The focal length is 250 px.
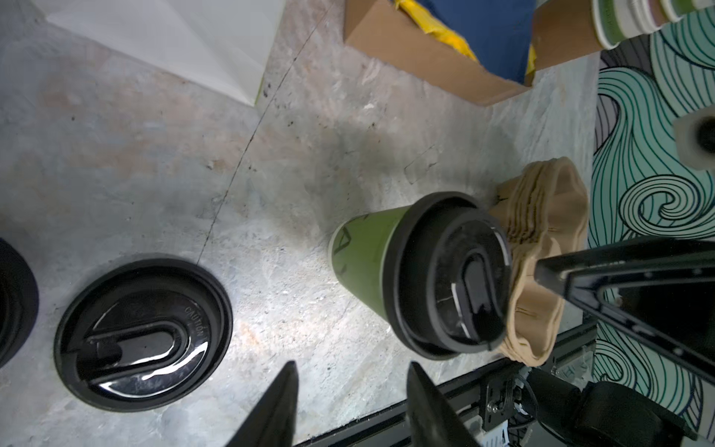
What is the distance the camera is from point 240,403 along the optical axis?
0.19 metres

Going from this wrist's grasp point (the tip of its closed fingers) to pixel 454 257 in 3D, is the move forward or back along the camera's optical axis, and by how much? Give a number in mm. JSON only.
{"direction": "forward", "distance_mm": 31}

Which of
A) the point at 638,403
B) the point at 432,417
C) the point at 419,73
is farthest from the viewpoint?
the point at 638,403

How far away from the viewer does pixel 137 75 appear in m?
0.15

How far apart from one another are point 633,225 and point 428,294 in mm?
659

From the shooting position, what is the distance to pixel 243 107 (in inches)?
7.26

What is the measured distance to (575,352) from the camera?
49.3 centimetres

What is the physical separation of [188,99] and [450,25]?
0.698 feet

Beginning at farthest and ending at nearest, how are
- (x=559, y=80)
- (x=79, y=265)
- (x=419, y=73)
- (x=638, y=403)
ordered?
(x=559, y=80) > (x=638, y=403) > (x=419, y=73) > (x=79, y=265)

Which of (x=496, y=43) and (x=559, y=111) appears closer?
(x=496, y=43)

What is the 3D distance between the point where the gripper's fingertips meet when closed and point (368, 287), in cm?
5.9

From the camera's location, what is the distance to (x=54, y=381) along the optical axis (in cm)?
14.2

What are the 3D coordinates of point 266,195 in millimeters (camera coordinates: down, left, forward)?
(-25, 66, 195)

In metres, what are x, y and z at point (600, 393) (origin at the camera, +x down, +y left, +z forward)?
(0.184, -0.300, 0.301)

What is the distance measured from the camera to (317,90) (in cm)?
21.1

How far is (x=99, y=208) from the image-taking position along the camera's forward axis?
14.9 cm

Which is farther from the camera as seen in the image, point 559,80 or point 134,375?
point 559,80

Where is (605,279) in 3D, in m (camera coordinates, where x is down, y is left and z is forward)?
(0.025, -0.140, 0.137)

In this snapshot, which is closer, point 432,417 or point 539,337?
point 432,417

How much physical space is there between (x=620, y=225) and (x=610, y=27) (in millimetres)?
425

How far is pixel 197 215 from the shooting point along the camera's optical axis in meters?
0.17

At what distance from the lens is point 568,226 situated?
0.31 metres

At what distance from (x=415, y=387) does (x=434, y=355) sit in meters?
0.06

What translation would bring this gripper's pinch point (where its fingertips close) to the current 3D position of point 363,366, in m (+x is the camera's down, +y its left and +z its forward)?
(0.075, -0.012, 0.154)

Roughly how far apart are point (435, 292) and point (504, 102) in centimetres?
33.9

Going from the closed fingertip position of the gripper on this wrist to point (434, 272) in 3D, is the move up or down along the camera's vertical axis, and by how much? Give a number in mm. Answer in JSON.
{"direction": "up", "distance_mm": 32}

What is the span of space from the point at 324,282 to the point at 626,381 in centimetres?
69.9
